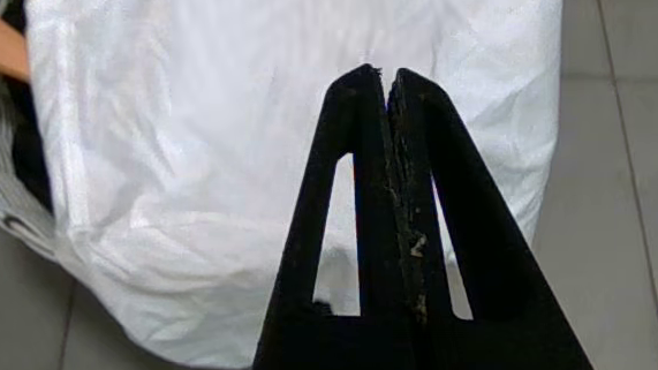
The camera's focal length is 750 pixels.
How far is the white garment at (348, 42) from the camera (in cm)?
44.7
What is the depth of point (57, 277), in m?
0.747
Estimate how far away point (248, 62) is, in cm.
47.0
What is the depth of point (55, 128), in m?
0.421
